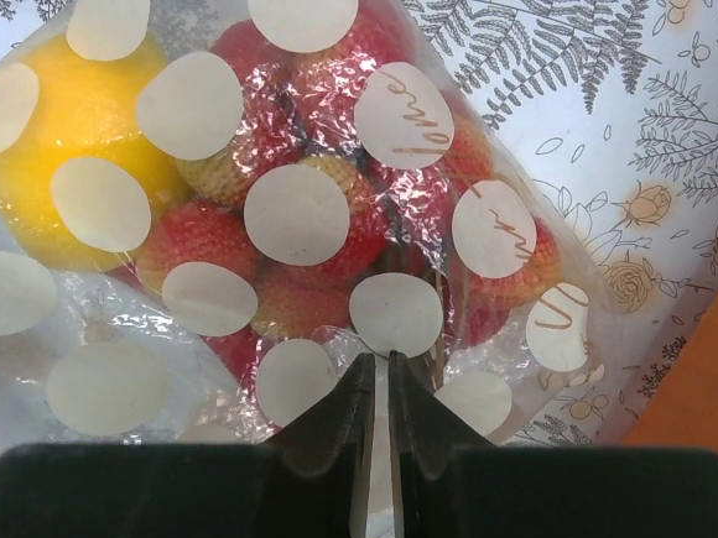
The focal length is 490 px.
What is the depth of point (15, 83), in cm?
13.4
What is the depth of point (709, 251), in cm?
22.9
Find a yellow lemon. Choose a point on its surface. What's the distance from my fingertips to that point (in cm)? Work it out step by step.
Where the fingertips would meet: pixel (380, 364), depth ≈ 14.9 cm
Yellow lemon: pixel (83, 116), depth ≈ 13.4 cm
Ahead = object depth − fingertip depth = 13.4 − 14.9 = -1.5 cm
Right of the fingertips ≈ -8.3 cm
Down from the fingertips ≈ -7.1 cm
Total distance = √(ahead² + right² + down²) = √((-1.5)² + (-8.3)² + (-7.1)²) = 11.0 cm
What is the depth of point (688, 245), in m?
0.23
